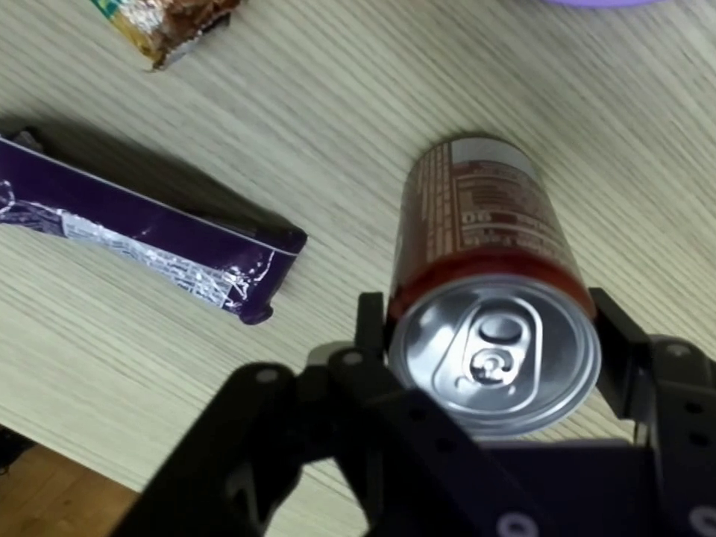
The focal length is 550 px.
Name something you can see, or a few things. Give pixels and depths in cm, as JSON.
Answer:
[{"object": "purple wrapped bar", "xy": [130, 224], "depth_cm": 22.1}, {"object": "red can", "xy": [488, 201], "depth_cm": 15.9}]

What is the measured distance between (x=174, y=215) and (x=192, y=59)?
61mm

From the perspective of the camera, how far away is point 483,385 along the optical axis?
0.143m

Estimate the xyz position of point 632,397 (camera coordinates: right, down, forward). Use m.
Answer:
(0.067, 0.032, 0.131)

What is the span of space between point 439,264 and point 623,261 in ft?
0.433

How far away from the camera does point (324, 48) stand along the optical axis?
205mm

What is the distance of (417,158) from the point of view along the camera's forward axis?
22.1 cm

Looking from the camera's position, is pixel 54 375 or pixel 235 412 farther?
pixel 54 375

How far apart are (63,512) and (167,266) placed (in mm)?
1786

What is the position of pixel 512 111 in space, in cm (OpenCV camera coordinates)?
(5.9, -6.0, 20.7)

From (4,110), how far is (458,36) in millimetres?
189

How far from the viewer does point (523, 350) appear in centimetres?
13.8

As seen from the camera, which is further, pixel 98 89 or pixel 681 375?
pixel 98 89

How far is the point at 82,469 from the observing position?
5.008 feet

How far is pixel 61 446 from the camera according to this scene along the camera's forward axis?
341mm

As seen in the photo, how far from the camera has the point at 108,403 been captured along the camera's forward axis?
0.316 metres

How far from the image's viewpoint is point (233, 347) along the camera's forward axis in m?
0.283

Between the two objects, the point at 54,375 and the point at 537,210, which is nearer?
the point at 537,210
